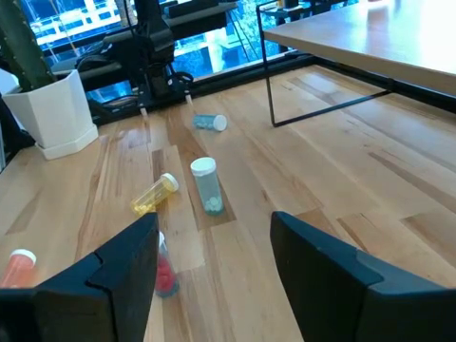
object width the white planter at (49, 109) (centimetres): 13
